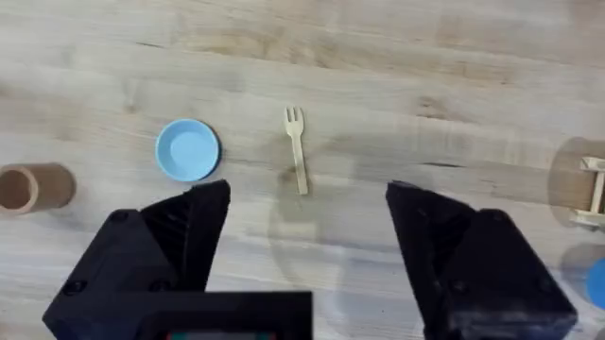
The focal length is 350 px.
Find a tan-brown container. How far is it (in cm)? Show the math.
Location: (34, 186)
Edge pixels: (37, 164), (38, 211)
Size in pixels = √((38 − 37)² + (211 − 164)²) = 47 px
True size ≈ 5.6 cm
Distance from the camera = focal length × true size / size in pixels = 350 × 5.6 / 47 = 41.7 cm
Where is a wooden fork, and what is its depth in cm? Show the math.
Location: (297, 150)
Edge pixels: (293, 106), (299, 194)
Size in pixels = √((299 − 293)² + (194 − 106)²) = 88 px
True size ≈ 11.2 cm
Distance from the camera = focal length × true size / size in pixels = 350 × 11.2 / 88 = 44.5 cm
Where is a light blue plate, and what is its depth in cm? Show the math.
Location: (188, 150)
Edge pixels: (155, 150), (221, 150)
Size in pixels = 221 − 155 = 66 px
True size ≈ 8.2 cm
Distance from the camera = focal length × true size / size in pixels = 350 × 8.2 / 66 = 43.5 cm
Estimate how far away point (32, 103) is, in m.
0.439
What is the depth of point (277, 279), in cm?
44.6
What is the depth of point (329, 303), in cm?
44.7
